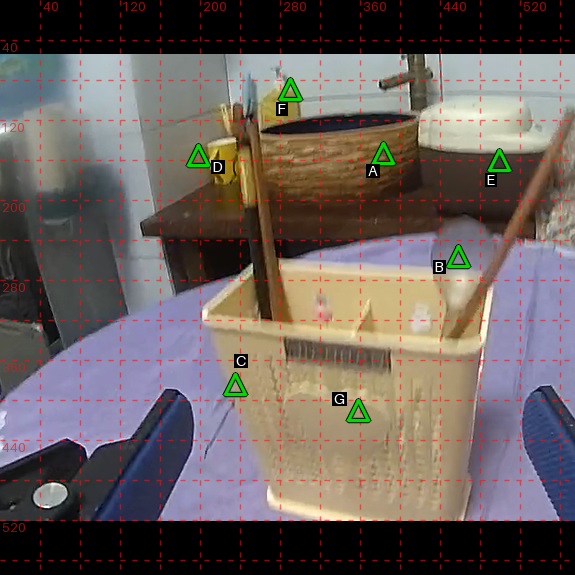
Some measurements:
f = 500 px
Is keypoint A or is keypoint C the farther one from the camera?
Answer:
It would be keypoint A.
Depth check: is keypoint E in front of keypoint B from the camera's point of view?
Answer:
no
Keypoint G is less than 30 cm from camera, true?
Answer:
yes
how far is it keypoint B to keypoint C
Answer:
It's about 13.8 cm.
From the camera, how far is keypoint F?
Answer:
That's 124.8 cm.
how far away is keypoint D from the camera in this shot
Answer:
Close to 122.3 cm.
